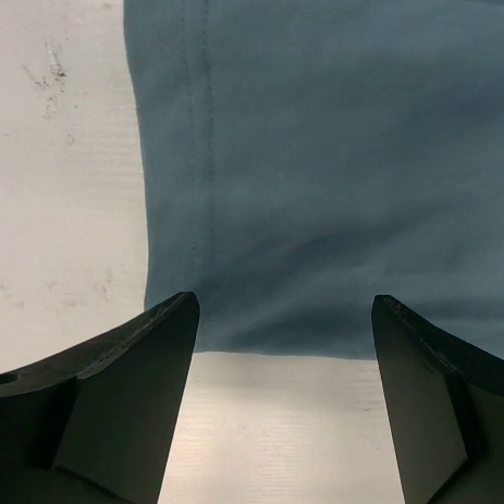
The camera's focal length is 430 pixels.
<question>Robot, how far are your fingertips from the wrinkled cloth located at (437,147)? In cm, please. Answer in JSON.</question>
<answer>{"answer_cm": 7.5}</answer>
